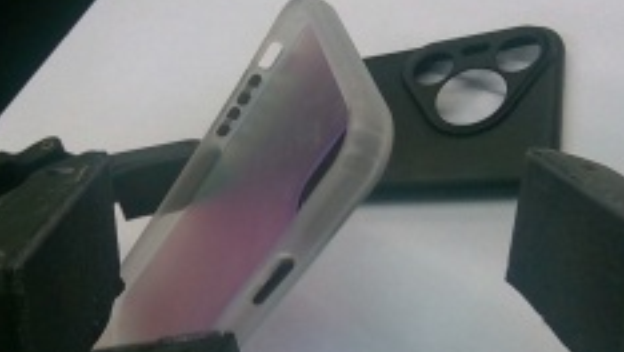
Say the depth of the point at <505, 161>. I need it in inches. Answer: That's 8.7 inches.
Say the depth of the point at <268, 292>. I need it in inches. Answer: That's 5.1 inches.
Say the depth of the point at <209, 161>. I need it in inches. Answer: That's 7.3 inches.
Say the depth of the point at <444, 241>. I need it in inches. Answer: That's 8.9 inches.
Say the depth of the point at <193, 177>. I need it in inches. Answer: That's 7.4 inches.
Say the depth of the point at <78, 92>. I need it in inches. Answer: That's 17.2 inches.
